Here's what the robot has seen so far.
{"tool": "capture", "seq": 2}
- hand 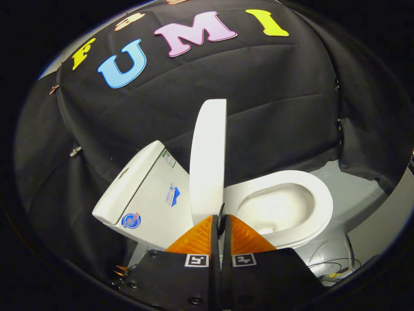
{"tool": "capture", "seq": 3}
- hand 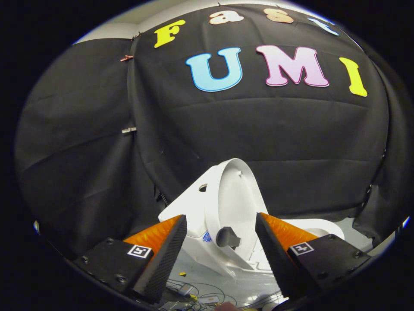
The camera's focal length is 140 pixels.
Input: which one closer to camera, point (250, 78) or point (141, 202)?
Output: point (250, 78)
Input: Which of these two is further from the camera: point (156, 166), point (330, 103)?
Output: point (156, 166)
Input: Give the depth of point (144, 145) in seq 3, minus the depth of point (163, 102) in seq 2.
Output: 163 mm
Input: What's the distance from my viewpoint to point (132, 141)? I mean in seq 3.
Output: 835 mm
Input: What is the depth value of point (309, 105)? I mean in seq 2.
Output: 644 mm
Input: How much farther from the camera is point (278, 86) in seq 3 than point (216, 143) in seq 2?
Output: 410 mm
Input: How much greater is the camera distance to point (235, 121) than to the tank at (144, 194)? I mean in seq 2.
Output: 424 mm
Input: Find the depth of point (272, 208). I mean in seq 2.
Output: 538 mm
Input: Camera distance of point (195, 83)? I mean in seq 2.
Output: 643 mm
